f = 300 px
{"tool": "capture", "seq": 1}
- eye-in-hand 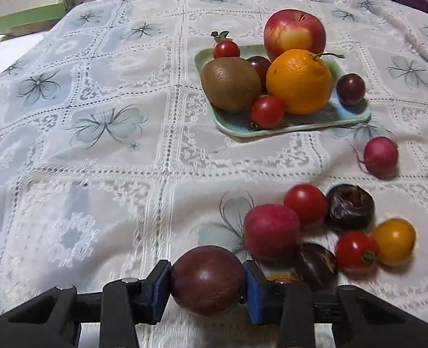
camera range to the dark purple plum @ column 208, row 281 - 128 millimeters.
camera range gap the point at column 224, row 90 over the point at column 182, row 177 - 37 millimeters.
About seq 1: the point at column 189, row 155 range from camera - 258 millimeters.
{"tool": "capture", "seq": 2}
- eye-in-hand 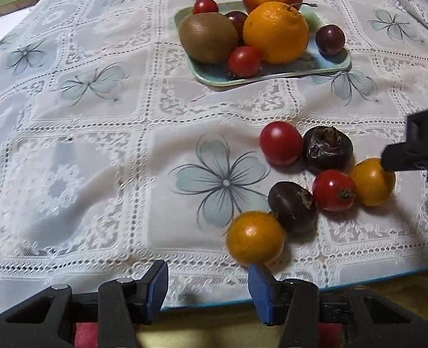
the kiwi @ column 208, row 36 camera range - 273 millimeters.
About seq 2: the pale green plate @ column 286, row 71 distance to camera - 301 millimeters.
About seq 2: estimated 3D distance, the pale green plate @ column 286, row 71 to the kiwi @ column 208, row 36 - 90 millimeters.
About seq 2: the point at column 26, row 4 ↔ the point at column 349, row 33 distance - 807 millimeters.
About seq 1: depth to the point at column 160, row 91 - 311 millimeters.
